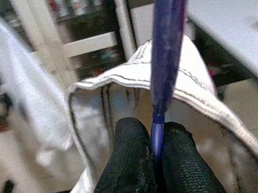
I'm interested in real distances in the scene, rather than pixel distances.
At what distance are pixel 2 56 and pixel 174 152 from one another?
48.8 cm

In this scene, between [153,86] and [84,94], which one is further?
[84,94]

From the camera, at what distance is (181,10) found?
66mm

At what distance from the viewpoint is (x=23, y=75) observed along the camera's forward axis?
42.8 cm

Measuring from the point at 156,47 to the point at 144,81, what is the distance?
0.03 metres

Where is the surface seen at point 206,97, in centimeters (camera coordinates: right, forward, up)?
(3.0, 9.1, 0.0)

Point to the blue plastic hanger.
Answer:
(167,39)

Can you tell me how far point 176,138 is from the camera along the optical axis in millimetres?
77

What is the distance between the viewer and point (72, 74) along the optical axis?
1.10 metres

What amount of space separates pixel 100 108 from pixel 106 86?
0.02 meters

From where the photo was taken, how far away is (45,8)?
93.2 centimetres

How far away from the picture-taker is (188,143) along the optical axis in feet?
0.24

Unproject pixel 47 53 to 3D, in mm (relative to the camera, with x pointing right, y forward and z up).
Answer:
(-353, 1039, 183)

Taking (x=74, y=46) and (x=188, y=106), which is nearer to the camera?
(x=188, y=106)

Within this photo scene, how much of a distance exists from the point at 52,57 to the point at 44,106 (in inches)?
25.61

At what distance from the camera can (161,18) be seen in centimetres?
6.6

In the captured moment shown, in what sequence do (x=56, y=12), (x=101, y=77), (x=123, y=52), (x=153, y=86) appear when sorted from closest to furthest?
1. (x=153, y=86)
2. (x=101, y=77)
3. (x=123, y=52)
4. (x=56, y=12)

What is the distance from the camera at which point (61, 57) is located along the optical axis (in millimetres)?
1050
